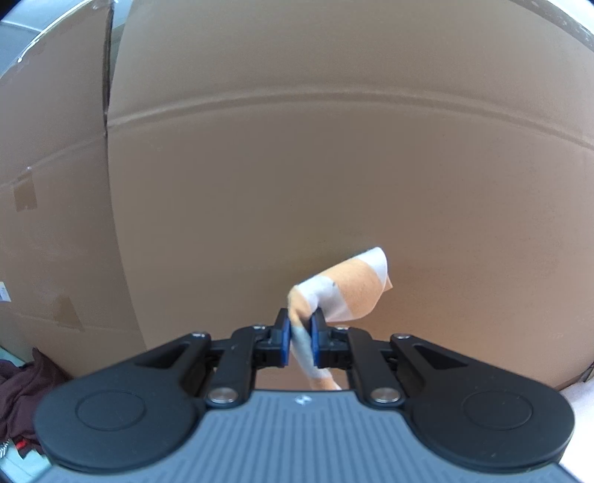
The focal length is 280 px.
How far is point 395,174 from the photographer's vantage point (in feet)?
0.520

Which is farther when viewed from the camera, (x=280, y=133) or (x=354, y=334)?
(x=280, y=133)

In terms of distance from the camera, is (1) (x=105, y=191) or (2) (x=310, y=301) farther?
(1) (x=105, y=191)

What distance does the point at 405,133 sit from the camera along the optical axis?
0.151 m

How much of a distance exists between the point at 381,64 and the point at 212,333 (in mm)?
225

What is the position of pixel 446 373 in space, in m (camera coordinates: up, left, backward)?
(-0.034, -0.038, -0.062)

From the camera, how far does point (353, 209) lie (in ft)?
0.546

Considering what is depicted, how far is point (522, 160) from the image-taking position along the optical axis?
0.150 m

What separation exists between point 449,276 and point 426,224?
46mm

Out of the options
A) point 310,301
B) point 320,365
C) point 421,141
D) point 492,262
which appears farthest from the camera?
point 492,262

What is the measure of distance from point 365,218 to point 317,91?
83mm

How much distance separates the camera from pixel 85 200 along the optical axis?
7.18 inches

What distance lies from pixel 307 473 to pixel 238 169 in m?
0.156

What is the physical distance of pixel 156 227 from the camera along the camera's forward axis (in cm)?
17.3

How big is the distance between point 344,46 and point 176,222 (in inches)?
6.21

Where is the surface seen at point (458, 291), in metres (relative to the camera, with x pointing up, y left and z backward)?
(-0.034, -0.116, -0.185)

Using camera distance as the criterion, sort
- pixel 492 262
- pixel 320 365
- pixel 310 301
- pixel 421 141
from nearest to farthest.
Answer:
pixel 320 365 → pixel 310 301 → pixel 421 141 → pixel 492 262

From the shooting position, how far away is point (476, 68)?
13.4cm

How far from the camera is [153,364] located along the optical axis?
68mm

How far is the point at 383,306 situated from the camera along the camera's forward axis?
0.189 m

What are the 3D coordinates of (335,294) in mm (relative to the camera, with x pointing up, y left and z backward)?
(-25, -15, -145)

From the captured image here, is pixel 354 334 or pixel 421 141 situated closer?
pixel 354 334

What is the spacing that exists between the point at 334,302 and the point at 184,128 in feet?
0.458
